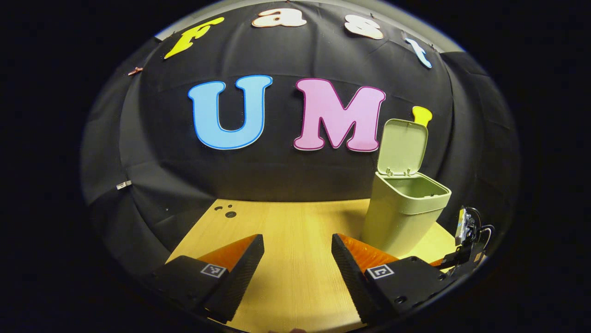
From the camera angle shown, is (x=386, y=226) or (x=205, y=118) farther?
(x=205, y=118)

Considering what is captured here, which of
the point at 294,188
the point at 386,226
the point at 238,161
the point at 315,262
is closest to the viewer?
the point at 386,226

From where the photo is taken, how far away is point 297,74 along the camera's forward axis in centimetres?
42.0

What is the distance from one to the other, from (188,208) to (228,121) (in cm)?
59.3

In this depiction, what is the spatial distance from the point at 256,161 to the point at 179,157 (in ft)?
1.24

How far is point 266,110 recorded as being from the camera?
0.47 metres

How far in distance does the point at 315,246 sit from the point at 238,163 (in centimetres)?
46.0

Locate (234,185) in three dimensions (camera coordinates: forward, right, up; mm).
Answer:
(620, -282, -74)

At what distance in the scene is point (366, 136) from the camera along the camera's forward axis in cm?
53.4

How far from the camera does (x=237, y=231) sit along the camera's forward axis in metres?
0.51

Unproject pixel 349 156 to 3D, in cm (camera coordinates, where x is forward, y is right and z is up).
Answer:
(57.9, 21.7, 6.8)

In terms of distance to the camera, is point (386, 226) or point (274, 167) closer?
point (386, 226)

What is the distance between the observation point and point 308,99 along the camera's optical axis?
464mm

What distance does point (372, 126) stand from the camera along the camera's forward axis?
0.52 metres

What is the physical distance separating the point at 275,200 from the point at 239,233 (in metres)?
0.26

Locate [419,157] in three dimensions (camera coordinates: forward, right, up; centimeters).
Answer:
(38.5, 42.8, 5.6)

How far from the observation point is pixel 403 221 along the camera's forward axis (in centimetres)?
26.0

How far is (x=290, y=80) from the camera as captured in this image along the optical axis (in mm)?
429

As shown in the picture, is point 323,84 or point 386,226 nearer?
point 386,226

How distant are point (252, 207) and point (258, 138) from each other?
14.82 inches

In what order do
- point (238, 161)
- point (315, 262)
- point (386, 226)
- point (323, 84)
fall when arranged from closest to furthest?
point (386, 226), point (315, 262), point (323, 84), point (238, 161)

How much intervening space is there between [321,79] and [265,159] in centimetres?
40.6

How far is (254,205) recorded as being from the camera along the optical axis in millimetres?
691
